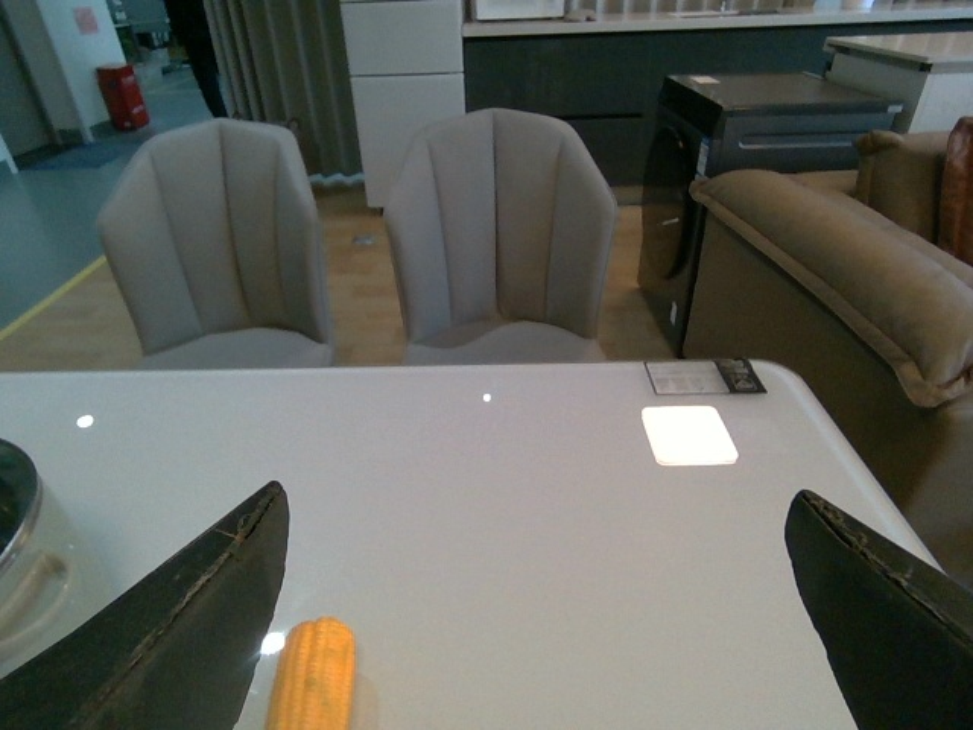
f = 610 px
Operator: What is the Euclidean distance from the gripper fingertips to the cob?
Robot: around 35.0 cm
